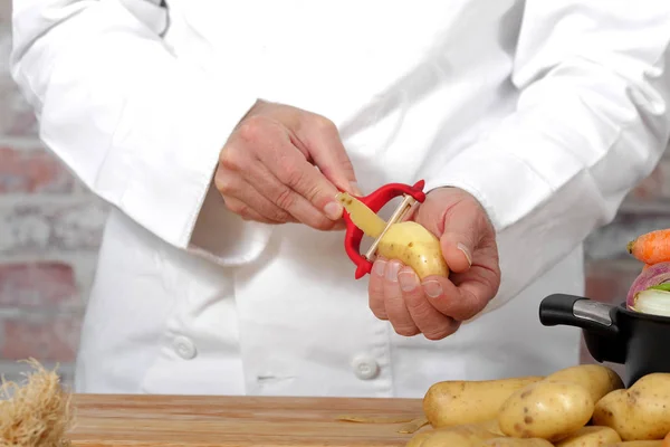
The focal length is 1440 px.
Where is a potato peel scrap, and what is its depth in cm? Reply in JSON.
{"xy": [375, 419], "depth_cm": 118.1}
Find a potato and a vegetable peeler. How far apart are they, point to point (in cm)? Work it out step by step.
Potato: at (469, 400), depth: about 108.8 cm
Vegetable peeler: at (375, 207), depth: about 117.0 cm
Gap across the image: about 16.2 cm
Depth gap = 117.0 - 108.8 = 8.2 cm
Distance = sqrt(gap across the image^2 + depth gap^2) = sqrt(16.2^2 + 8.2^2) = 18.2 cm
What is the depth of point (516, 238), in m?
1.306
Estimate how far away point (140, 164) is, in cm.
131.7
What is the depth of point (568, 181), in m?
1.278
